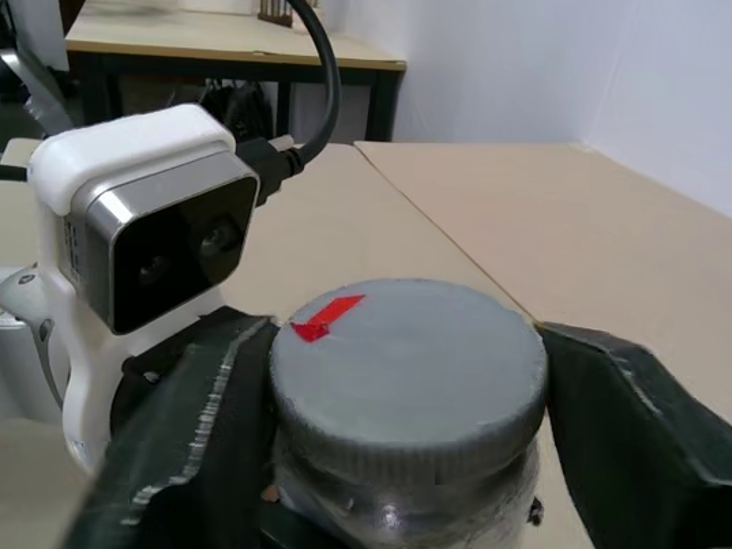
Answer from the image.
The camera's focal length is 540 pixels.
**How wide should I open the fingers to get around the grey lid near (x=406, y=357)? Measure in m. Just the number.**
0.042

